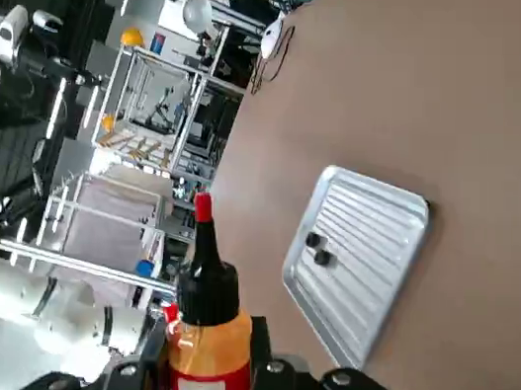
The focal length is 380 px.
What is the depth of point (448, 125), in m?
0.38
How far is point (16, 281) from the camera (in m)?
0.90
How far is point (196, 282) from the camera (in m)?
0.12
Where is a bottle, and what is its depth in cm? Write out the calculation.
Pixel: (209, 339)
Edges: (180, 313), (246, 313)
Span in pixels = 246 - 180 = 66 px
Real span ≈ 2.3 cm
Distance = focal length * real span / span in pixels = 380 * 2.3 / 66 = 13.2 cm
